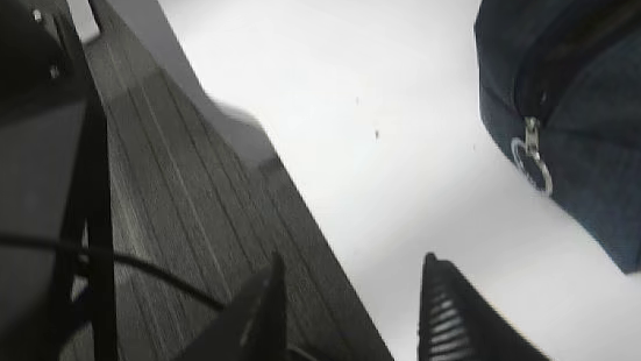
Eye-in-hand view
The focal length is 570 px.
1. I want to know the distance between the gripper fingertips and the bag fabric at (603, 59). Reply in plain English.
Looks like 14.3 centimeters.
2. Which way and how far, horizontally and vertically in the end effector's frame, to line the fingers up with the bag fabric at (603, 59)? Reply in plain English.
Move 9.4 centimeters right and 2.6 centimeters up.
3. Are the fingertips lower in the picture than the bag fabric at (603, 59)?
Yes.
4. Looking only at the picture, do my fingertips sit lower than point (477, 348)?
No.
